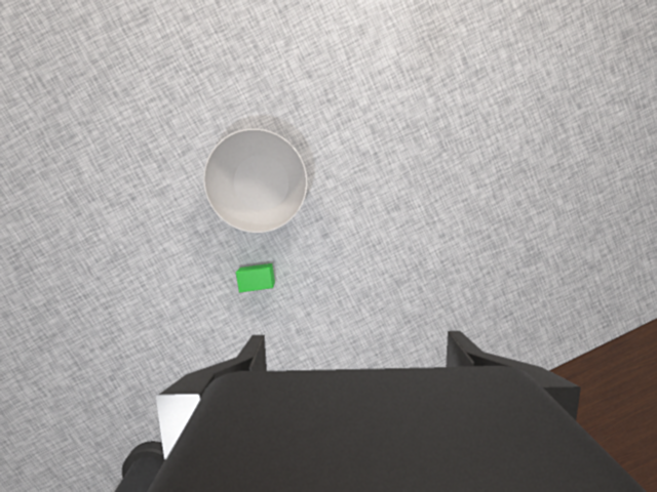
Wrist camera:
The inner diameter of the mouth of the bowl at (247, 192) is 5.4 inches.
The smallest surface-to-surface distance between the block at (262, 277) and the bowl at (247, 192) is 2.3 inches.
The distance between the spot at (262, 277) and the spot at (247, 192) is 5.2 inches.
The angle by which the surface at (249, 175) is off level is 0°.
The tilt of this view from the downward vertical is 9°.
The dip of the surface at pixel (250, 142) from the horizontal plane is 58°.
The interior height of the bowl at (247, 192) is 2.2 inches.
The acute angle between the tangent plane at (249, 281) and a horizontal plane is 0°.
